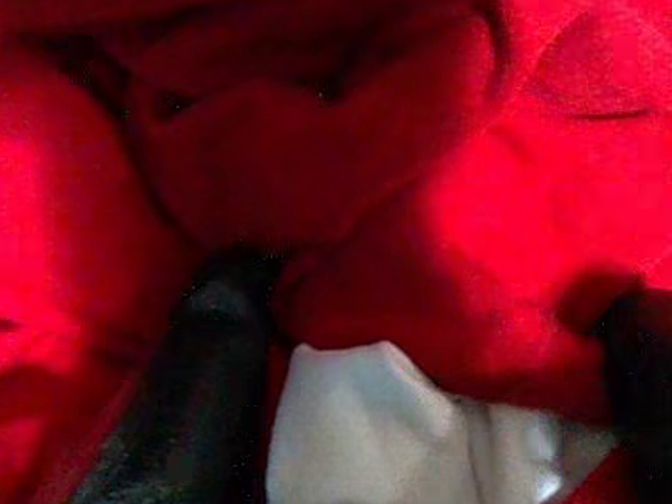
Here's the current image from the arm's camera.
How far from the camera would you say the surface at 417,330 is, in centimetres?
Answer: 8.1 cm
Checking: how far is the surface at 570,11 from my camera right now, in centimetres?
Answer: 7.3 cm
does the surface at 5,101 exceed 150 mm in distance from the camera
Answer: Nope
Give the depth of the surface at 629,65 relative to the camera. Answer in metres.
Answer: 0.083 m
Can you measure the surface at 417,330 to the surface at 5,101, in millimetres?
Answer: 63 mm
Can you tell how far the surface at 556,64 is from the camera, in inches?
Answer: 3.1 in
